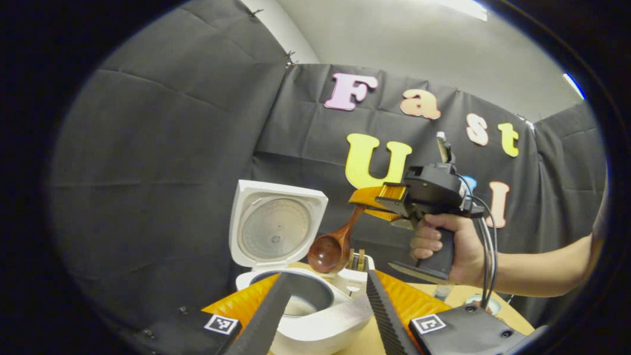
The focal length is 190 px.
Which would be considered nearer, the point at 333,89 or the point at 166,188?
the point at 166,188

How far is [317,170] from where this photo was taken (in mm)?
1050

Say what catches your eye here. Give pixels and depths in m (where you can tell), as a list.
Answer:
- dish (494,305)
- small bottle (443,291): 0.446 m
- inner pot (302,297)
- white rice cooker (317,326)
- wooden spoon (328,251)

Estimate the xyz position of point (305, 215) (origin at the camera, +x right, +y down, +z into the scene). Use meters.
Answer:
(-0.029, 0.123, 0.522)

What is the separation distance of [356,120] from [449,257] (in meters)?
1.02

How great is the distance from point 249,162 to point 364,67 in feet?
3.49

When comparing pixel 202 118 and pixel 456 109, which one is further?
pixel 456 109

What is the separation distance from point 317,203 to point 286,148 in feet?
2.18

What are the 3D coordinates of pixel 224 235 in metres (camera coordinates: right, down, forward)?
(-0.465, 0.323, 0.834)

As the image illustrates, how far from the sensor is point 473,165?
0.85 meters

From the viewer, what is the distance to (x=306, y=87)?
114.7cm

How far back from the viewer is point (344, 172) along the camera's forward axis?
1024 mm

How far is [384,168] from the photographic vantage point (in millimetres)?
994

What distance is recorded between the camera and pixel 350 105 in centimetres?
108.4

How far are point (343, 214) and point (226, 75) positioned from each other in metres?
1.02

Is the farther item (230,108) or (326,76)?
(326,76)

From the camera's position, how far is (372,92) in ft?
3.50

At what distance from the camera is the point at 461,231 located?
0.18 meters
